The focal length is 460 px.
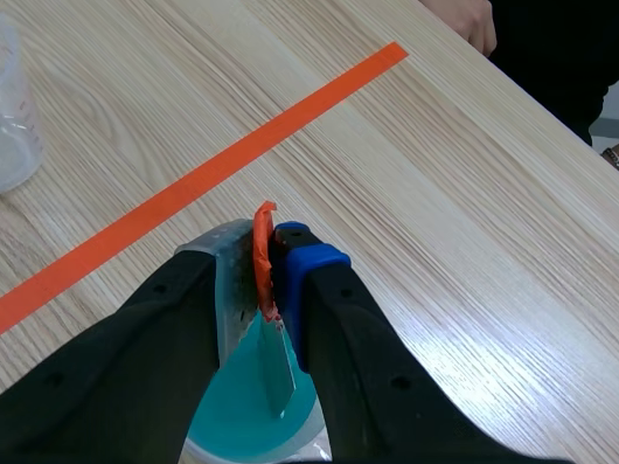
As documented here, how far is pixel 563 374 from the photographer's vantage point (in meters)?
0.322

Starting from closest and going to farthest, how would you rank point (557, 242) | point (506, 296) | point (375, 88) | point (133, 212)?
point (133, 212), point (506, 296), point (557, 242), point (375, 88)

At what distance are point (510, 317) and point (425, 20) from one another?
290 millimetres

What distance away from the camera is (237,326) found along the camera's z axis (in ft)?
0.385

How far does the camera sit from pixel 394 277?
0.328m

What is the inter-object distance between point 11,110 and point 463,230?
31.0cm

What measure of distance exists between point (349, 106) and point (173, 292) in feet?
1.057

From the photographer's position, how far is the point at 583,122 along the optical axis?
65.8 cm

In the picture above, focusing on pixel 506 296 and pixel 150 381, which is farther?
pixel 506 296

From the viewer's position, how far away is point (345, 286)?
91 mm

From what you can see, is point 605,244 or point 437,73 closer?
point 605,244

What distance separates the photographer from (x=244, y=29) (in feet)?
1.297

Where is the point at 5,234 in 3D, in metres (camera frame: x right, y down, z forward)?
(-0.197, 0.002, 0.293)

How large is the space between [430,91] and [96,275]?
0.308 meters

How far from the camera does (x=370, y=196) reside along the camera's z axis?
0.351 m

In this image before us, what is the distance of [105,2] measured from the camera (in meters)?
0.382

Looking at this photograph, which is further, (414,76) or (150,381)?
(414,76)

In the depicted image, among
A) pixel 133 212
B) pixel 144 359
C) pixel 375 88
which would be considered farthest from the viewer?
pixel 375 88

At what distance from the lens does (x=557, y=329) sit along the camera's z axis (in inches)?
13.19

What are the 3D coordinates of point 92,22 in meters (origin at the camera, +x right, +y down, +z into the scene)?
(-0.179, -0.172, 0.372)

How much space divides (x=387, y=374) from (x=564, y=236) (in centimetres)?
36.0

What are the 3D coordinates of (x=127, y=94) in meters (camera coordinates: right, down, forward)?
(-0.140, -0.106, 0.350)

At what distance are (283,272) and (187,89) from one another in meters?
0.295
